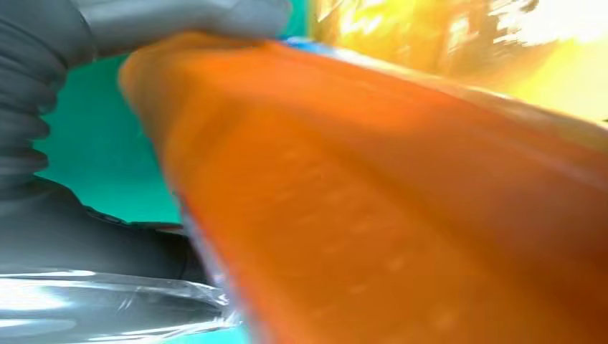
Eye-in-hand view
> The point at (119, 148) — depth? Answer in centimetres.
Depth: 22 cm.
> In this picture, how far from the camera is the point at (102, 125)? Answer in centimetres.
Its depth is about 20 cm.
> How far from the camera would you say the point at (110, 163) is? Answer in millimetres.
Its depth is about 221 mm.
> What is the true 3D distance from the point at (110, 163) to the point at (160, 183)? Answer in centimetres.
4 cm
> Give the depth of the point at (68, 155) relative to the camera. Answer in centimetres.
Around 21 cm.
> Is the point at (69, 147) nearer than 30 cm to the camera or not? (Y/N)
Y
